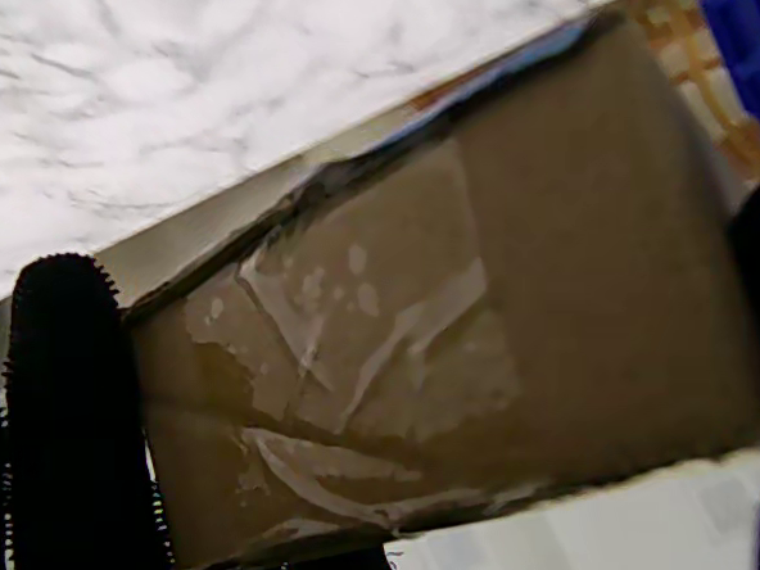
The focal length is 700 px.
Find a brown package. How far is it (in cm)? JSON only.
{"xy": [456, 349], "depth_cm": 7.6}
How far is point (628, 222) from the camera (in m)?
0.066
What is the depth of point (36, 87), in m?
0.264
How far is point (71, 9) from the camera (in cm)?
22.5
